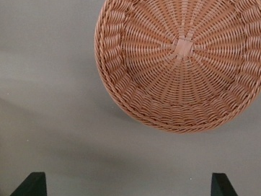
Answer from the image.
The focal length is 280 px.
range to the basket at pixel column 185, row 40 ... 48.0 cm.
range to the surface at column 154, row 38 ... 48.9 cm.
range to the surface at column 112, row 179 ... 60.4 cm.
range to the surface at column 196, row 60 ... 48.6 cm.
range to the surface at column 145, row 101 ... 50.9 cm.
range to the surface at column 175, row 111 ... 50.8 cm.
